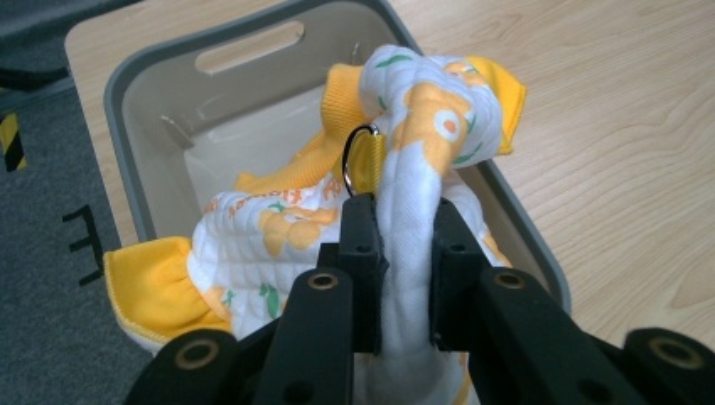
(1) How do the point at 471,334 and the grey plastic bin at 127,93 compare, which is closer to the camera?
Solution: point at 471,334
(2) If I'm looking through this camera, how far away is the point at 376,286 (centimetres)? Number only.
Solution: 7.9
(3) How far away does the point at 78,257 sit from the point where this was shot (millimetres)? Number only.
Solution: 885
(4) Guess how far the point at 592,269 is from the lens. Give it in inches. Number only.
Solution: 10.9
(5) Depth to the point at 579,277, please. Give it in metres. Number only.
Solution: 0.274
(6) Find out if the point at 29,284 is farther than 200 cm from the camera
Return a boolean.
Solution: False
